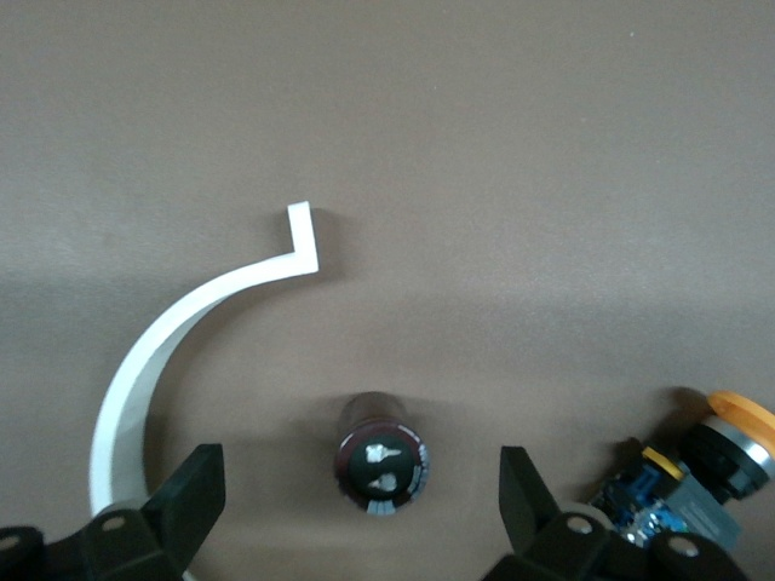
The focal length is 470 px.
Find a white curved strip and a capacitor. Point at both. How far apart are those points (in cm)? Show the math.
White curved strip: pixel (159, 351), depth ~ 16.2 cm
Capacitor: pixel (382, 467), depth ~ 14.7 cm
Gap in the image plane ~ 8.5 cm
Depth gap = 16.2 - 14.7 = 1.5 cm
Straight-line distance = sqrt(gap in the image plane**2 + depth gap**2) = sqrt(8.5**2 + 1.5**2) = 8.6 cm
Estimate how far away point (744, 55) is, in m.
0.205
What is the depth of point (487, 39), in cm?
19.5
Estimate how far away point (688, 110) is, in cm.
20.3
